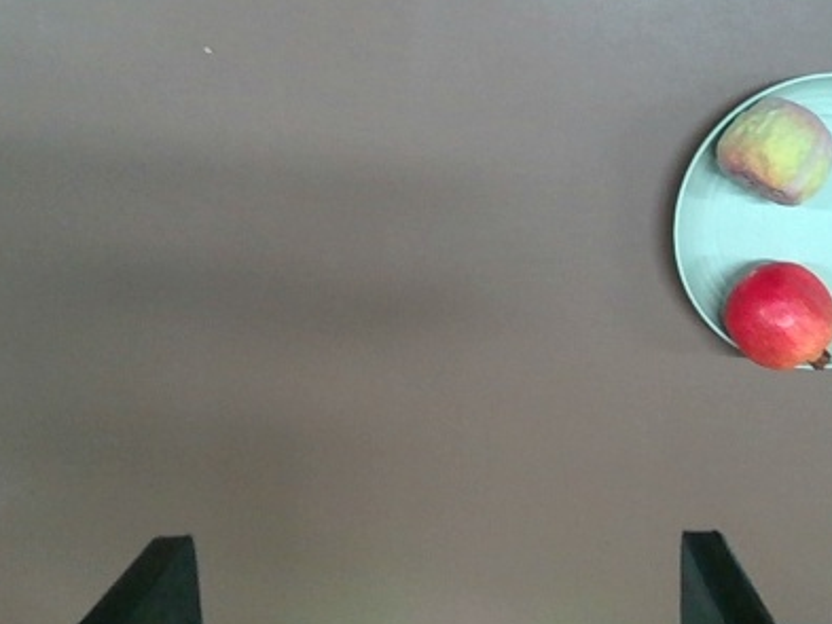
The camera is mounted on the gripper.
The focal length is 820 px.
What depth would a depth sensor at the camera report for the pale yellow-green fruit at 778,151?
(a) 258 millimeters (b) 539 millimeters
(b)

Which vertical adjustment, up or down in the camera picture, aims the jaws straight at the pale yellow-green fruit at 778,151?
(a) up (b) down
(a)

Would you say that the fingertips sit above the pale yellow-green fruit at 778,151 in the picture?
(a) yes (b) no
(b)

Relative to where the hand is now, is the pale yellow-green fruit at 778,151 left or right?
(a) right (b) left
(a)

